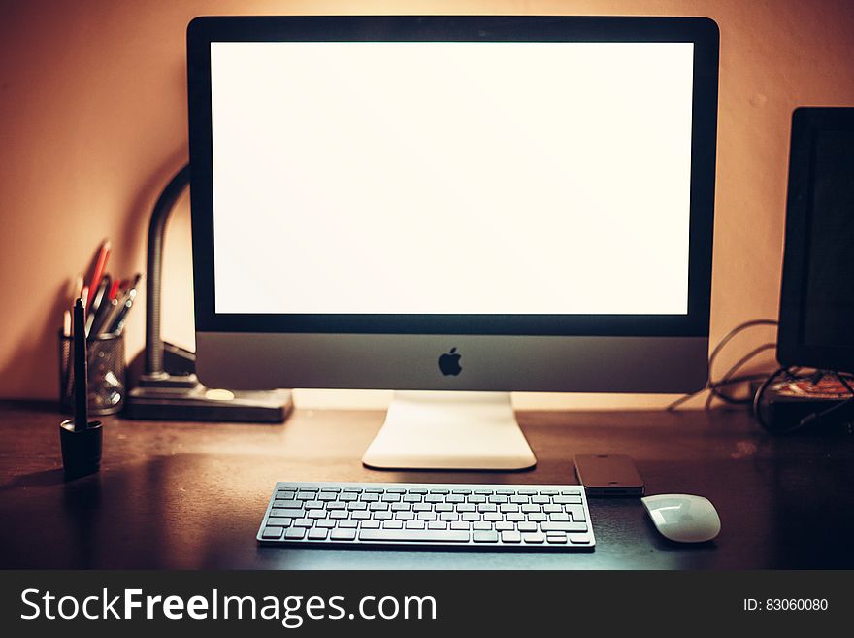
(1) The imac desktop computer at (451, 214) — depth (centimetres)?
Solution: 119.6 cm.
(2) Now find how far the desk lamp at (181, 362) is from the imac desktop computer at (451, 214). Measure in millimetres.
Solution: The distance is about 387 mm.
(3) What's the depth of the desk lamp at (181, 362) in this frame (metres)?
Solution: Its depth is about 1.386 m.
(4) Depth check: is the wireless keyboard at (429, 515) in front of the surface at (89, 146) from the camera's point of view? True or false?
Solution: true
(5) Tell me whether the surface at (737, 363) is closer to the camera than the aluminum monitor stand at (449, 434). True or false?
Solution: false
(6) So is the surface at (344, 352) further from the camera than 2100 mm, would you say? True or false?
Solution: false
